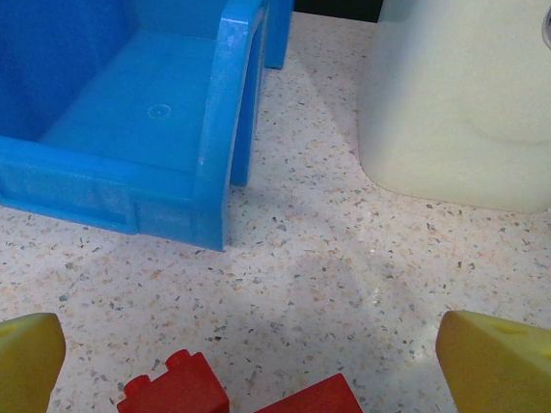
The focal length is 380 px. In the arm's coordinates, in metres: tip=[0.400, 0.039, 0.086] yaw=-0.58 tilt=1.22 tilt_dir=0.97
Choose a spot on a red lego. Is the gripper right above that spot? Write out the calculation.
Red lego: pixel (187, 393)
Spot straight below the gripper: (237, 411)
Offset right in the image: about -0.018 m
Offset up in the image: about -0.002 m
Image right, in the arm's axes = (cos(yaw), sin(yaw)) = (cos(-0.58), sin(-0.58)) = (0.836, -0.548)
Image up, in the arm's axes = (-sin(yaw), cos(yaw)) = (0.548, 0.836)
Move = offset right * image right + offset up * image up = -0.018 * (0.836, -0.548) + (-0.002) * (0.548, 0.836) = (-0.016, 0.008) m
Target = tip + move = (0.400, 0.039) + (-0.016, 0.008) = (0.384, 0.047) m
Length of the move = sqrt((-0.016)^2 + 0.008^2) = 0.018 m
Lined up (within 0.02 m)? 0.018 < 0.02, so yes
